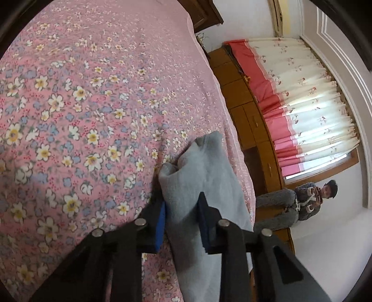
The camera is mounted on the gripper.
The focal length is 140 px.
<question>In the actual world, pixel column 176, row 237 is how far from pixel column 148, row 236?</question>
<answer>38 millimetres</answer>
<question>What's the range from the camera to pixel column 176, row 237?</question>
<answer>100 millimetres</answer>
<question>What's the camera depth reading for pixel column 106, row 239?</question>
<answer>64 millimetres</answer>
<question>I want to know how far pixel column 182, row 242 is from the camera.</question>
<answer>98 millimetres</answer>
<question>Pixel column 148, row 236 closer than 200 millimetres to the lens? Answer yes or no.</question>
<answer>yes</answer>
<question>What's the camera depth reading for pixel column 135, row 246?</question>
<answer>61 millimetres</answer>
